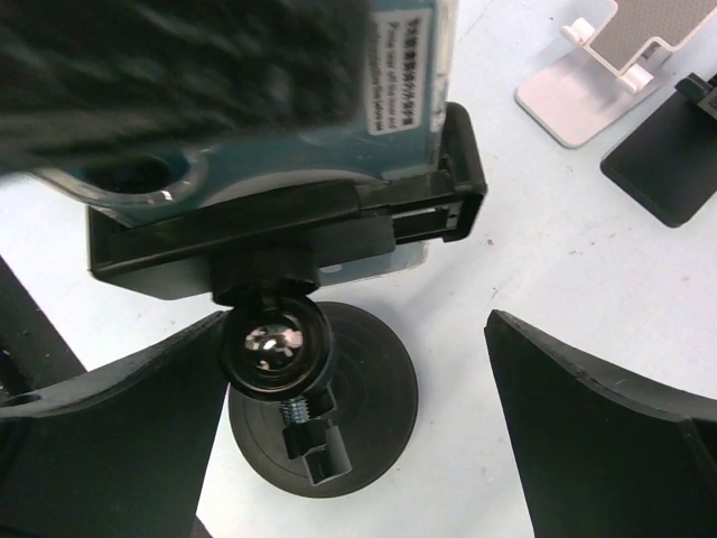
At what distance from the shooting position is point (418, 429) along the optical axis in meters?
0.261

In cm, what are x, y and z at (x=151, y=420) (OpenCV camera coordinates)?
(-4.5, 3.2, 9.3)

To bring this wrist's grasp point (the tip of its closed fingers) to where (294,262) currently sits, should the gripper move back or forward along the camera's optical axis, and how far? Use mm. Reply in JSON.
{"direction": "back", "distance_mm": 52}

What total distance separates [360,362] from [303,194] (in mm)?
189

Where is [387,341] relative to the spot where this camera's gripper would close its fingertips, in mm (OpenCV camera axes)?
(15, 25, 117)

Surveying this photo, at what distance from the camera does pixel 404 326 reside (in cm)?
28.1

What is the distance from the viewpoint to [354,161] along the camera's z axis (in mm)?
85

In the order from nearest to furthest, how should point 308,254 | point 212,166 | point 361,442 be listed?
1. point 212,166
2. point 308,254
3. point 361,442

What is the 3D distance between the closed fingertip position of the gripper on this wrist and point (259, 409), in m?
0.140

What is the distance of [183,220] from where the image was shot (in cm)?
9.0

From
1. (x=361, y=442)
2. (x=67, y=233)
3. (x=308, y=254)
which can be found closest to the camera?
(x=308, y=254)

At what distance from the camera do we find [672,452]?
6.0 cm

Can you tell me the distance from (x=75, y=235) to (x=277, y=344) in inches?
10.63

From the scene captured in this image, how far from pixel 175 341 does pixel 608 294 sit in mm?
273

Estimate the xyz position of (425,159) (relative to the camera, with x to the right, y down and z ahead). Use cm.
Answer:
(1.2, -2.3, 8.8)

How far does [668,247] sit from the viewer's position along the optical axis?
0.974 feet

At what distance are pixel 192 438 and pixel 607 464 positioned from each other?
0.096 metres

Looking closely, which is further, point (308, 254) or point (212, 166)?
point (308, 254)

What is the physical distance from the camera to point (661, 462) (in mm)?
63

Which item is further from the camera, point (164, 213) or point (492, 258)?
point (492, 258)

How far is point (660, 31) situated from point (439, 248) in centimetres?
19.1

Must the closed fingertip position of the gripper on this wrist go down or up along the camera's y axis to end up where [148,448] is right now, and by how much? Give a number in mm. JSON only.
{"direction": "down", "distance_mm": 20}

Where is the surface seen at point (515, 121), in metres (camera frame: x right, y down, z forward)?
(0.115, -0.113, 0.329)

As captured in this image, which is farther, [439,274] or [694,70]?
[694,70]

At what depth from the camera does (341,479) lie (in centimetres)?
24.8

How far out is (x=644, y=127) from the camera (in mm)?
319

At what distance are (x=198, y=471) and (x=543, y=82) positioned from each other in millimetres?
347
